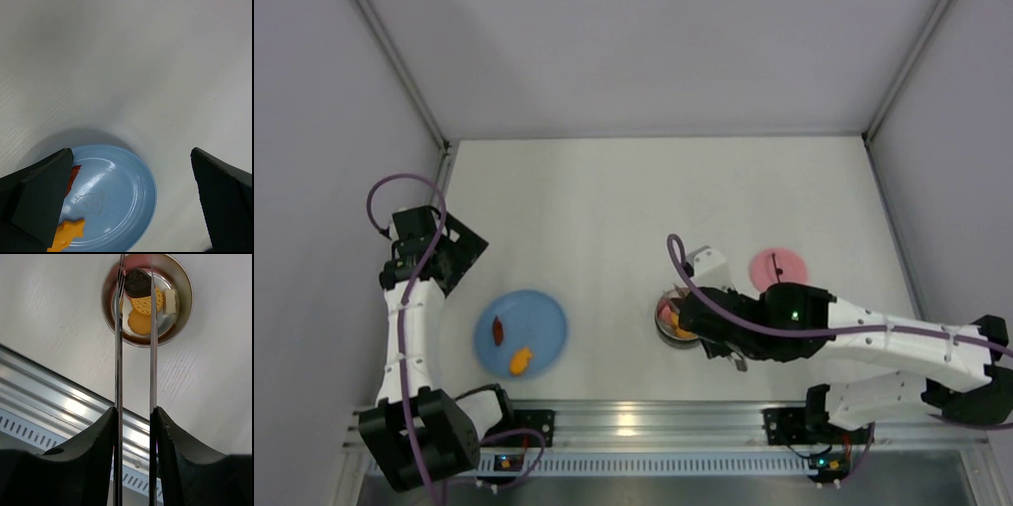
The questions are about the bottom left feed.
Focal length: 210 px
For this image, determine the depth of the steel lunch box at [182, 311]. Give it in m. Answer in JSON. -> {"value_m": 0.293}
What's the spatial distance between the surface at [57, 383] and the steel lunch box at [182, 311] (m)? Answer in JSON. -> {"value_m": 0.229}
Which of the surface at [33, 418] and the surface at [239, 295] is the camera farther from? Answer in JSON. -> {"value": "surface at [33, 418]"}
Tell me the distance from the camera to the surface at [148, 395]. Give it in m. Answer in JSON. -> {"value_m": 0.350}
Tell me how far it is between the surface at [127, 345] and the surface at [33, 418]. Give it in m. Answer in JSON. -> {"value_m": 0.206}
Let me know the depth of the surface at [127, 345]. Give it in m. Answer in JSON. -> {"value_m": 0.332}
How far from the camera would you say the surface at [93, 337] is (m)? Answer in JSON. -> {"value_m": 0.332}
